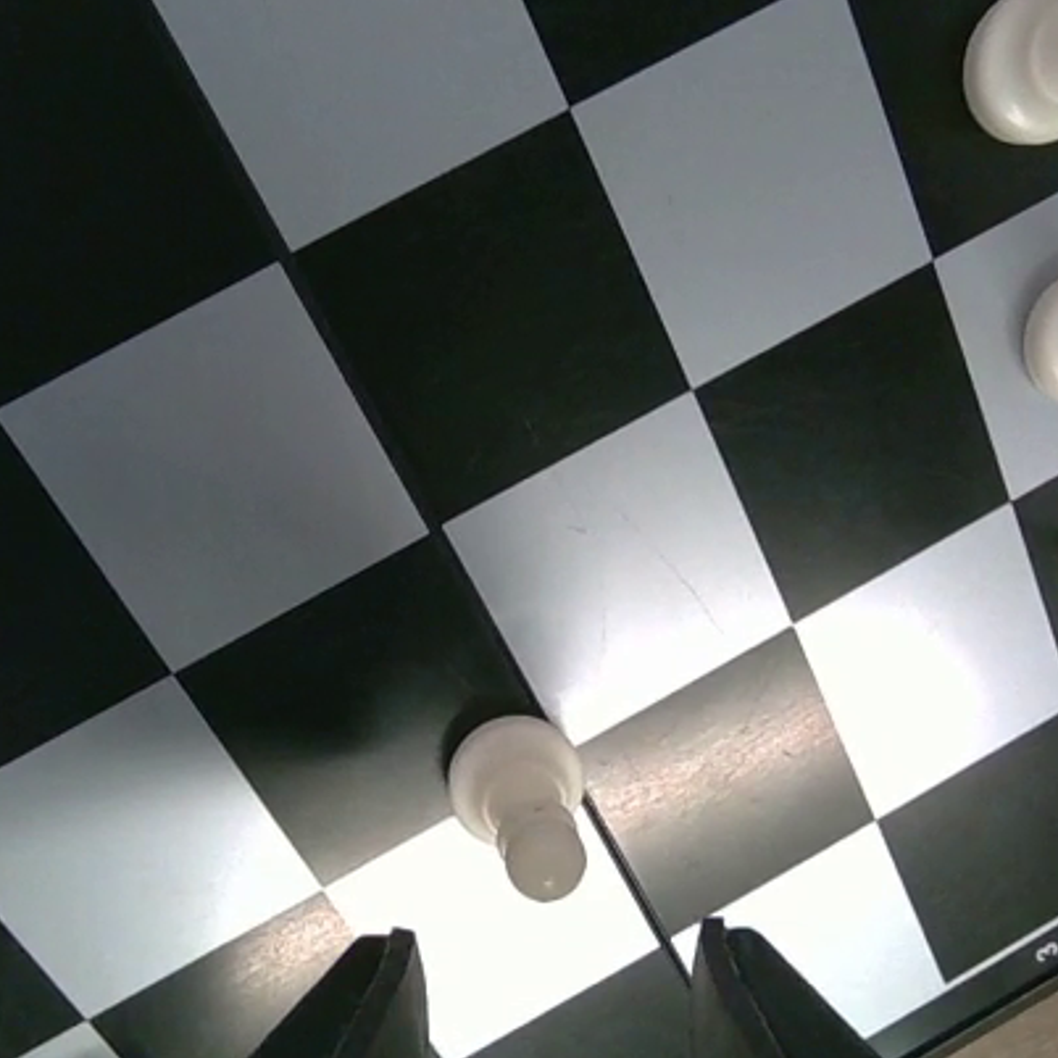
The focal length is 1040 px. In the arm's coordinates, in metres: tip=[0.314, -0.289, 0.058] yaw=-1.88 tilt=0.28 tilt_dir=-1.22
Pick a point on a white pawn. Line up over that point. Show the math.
White pawn: pixel (517, 796)
Going straight down, the gripper lands at: (536, 922)
Gap right in the image ≈ 0.000 m
Gap up in the image ≈ 0.009 m
Image right, in the arm's axes = (cos(yaw), sin(yaw)) = (cos(-1.88), sin(-1.88)) = (-0.304, -0.953)
Image up, in the arm's axes = (-sin(yaw), cos(yaw)) = (0.953, -0.304)
Move = gap right · image right + gap up · image up = 0.000 · (-0.304, -0.953) + 0.009 · (0.953, -0.304) = (0.009, -0.003) m
New position = tip + move = (0.314, -0.289) + (0.009, -0.003) = (0.323, -0.292) m
Distance to move = √(0.009² + (-0.003)²) = 0.009 m
Lined up already (within 0.02 m)? 0.009 < 0.02, so yes
